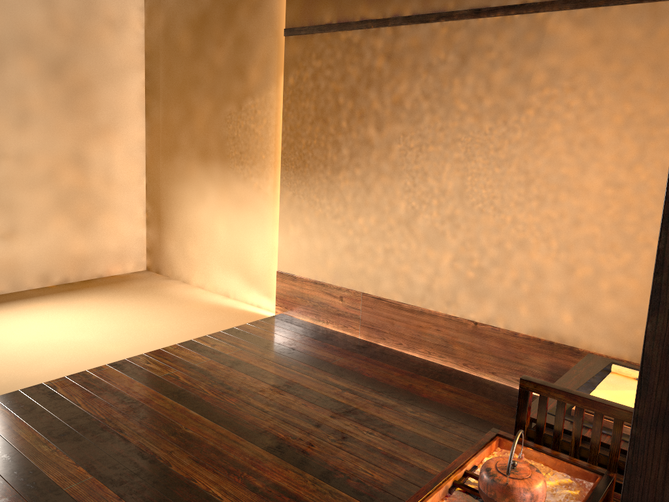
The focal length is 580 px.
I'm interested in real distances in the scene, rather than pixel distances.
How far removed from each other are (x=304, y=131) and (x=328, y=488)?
2488 millimetres

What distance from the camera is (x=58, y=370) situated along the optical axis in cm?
327

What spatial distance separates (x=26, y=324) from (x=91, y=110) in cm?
191

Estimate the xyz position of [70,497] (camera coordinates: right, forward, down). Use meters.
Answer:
(-0.95, 2.10, 0.95)

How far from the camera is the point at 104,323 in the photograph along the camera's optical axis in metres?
4.04

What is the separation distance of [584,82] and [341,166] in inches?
62.6

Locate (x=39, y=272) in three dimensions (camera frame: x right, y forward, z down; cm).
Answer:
(-241, 474, 31)

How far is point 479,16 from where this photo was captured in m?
3.14

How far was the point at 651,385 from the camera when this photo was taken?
61 cm

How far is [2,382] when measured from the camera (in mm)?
3089

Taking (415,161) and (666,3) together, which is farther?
(415,161)

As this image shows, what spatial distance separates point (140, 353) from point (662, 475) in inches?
133

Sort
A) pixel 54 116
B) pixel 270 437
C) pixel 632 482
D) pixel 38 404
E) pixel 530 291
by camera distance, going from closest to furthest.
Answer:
1. pixel 632 482
2. pixel 270 437
3. pixel 38 404
4. pixel 530 291
5. pixel 54 116

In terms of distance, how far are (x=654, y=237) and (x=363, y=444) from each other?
1.66 m

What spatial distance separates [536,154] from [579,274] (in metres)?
0.66

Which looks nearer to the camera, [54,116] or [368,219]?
[368,219]

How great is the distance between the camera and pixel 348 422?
2.74m

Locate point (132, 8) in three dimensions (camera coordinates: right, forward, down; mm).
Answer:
(-1751, 5030, -1962)

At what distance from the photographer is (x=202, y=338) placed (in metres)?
3.74

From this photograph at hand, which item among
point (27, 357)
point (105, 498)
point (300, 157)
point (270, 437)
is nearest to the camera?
point (105, 498)

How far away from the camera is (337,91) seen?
3824mm

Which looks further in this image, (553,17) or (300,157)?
(300,157)

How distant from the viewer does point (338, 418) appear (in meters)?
2.79
